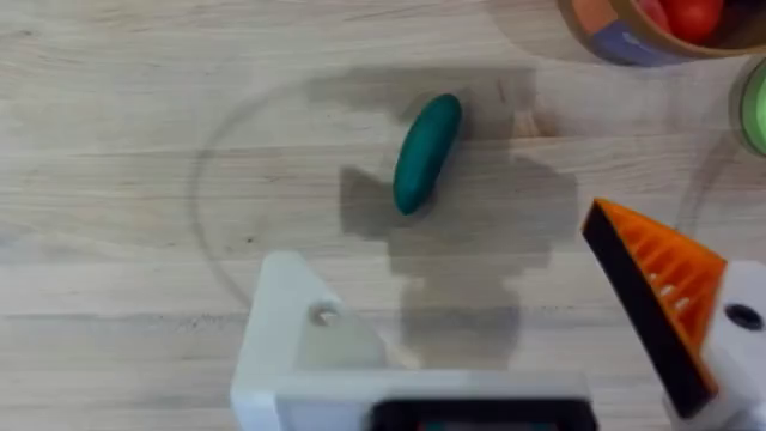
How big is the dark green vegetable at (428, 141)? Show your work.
Physical size ≈ 8.7 cm
Opposite edges: (399, 210), (449, 95)
Apparent size = √((449 − 399)² + (210 − 95)²) = 125 px
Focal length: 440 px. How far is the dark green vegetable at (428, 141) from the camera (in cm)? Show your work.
Distance = focal length × physical size ÷ apparent size = 440 × 8.7 ÷ 125 = 30.6 cm
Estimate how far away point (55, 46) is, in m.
0.358
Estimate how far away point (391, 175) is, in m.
0.351
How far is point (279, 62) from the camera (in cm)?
34.8
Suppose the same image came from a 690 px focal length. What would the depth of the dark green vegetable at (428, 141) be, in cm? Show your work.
Distance = focal length × physical size ÷ apparent size = 690 × 8.7 ÷ 125 = 48.0 cm
